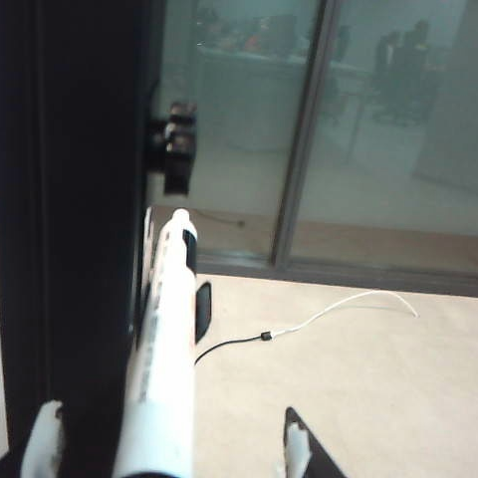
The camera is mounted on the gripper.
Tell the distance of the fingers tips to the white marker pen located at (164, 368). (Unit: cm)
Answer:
I estimate 1.4 cm.
